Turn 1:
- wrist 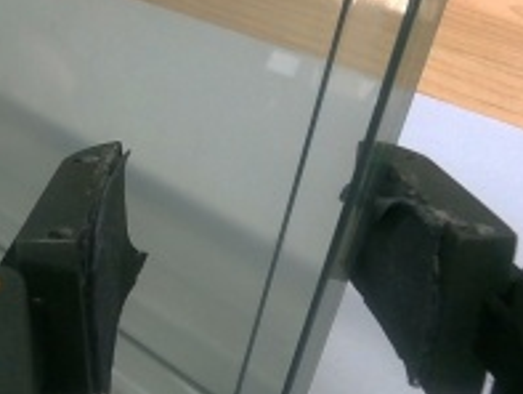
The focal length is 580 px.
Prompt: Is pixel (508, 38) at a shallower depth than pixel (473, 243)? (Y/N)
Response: N

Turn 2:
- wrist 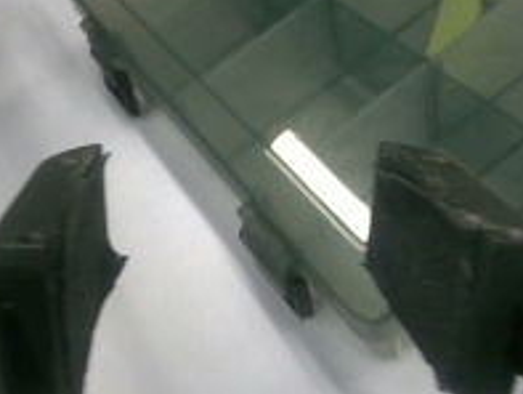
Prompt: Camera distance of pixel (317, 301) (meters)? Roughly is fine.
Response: 0.19

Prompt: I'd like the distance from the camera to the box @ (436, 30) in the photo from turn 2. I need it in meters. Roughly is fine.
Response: 0.22

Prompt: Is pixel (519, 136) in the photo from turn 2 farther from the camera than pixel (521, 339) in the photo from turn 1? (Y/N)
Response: Y

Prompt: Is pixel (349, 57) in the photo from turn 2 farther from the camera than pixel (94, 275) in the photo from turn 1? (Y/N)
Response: Y

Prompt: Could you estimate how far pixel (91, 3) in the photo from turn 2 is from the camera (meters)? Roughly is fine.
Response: 0.23

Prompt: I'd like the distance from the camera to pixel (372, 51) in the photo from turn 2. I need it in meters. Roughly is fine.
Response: 0.20

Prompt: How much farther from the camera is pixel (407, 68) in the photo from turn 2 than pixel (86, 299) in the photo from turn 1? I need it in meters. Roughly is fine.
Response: 0.11

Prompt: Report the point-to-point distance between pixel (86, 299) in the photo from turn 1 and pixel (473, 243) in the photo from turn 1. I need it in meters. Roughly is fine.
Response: 0.05

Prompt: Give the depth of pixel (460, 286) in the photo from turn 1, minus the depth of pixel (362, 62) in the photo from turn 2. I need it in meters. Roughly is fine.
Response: -0.13

